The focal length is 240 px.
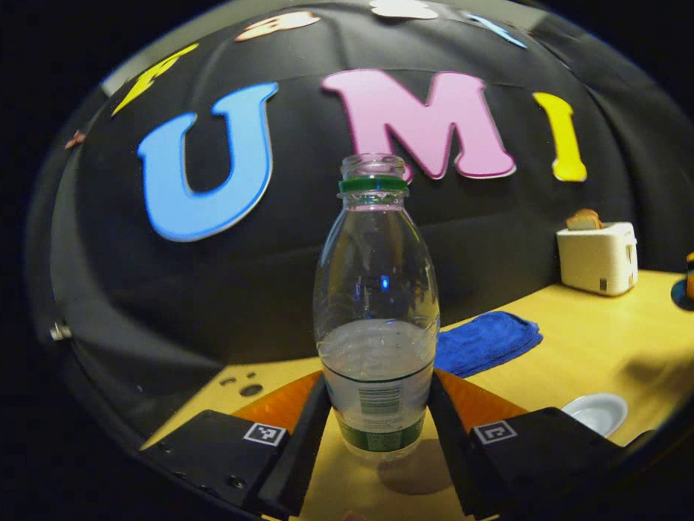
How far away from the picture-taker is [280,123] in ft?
1.166

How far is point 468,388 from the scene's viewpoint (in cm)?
9.7

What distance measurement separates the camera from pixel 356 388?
9.3 centimetres

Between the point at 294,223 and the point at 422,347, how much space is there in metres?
0.344

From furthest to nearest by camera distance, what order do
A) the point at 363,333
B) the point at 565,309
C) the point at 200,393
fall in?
the point at 200,393 > the point at 565,309 > the point at 363,333

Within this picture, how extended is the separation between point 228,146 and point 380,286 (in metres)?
0.432

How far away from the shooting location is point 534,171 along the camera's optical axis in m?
0.379

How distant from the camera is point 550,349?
249mm

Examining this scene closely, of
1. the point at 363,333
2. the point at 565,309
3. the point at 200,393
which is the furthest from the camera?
the point at 200,393

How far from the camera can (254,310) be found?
439mm

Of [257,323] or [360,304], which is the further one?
[257,323]

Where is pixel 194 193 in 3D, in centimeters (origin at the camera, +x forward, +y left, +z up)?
(36.8, 29.0, 14.1)

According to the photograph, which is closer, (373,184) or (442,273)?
(373,184)

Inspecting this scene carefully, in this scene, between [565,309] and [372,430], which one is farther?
[565,309]

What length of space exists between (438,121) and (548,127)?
1.125ft

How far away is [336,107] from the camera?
0.353 metres

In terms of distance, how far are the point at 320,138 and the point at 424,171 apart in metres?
0.193

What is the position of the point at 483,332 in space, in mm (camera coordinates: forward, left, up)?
(355, -235, -144)

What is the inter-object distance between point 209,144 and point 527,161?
658 millimetres

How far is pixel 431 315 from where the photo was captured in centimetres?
9.6

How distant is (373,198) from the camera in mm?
94

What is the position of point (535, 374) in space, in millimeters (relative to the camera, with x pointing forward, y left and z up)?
(218, -252, -181)

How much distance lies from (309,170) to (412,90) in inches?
10.99
